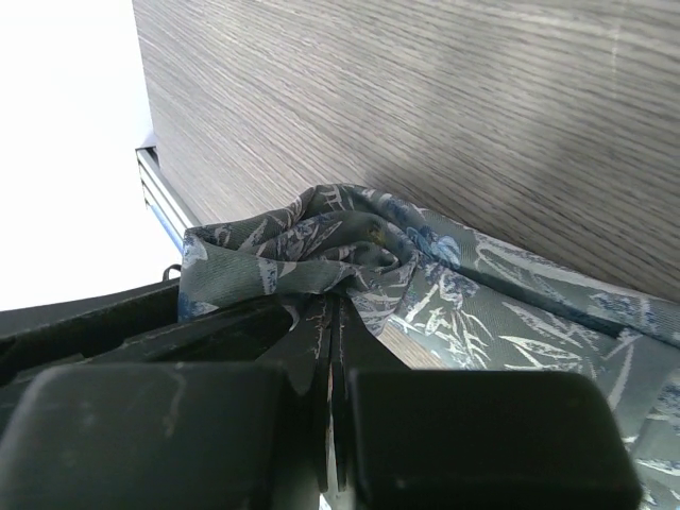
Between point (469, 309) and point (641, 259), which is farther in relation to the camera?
point (469, 309)

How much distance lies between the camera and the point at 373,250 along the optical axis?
0.148 m

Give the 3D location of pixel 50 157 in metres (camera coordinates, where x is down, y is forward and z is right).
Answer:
(-0.106, 0.452, -0.320)

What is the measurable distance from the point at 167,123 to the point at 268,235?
29.9 centimetres

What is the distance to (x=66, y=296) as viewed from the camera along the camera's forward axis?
22.51 inches

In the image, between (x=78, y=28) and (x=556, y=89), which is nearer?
(x=556, y=89)

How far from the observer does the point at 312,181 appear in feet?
0.682

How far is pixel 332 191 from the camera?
16.2 cm

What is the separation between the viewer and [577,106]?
100 mm

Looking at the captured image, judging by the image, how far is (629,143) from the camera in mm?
94

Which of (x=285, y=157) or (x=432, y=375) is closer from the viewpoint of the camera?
(x=432, y=375)

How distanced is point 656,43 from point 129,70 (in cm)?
48.8

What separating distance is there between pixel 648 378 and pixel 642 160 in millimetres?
50

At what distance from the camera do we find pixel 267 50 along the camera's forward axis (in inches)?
8.00

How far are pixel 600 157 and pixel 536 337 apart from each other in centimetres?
5.0

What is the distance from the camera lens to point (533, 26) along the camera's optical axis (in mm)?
102

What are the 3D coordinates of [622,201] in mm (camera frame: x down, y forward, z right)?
(-13, 99, 67)
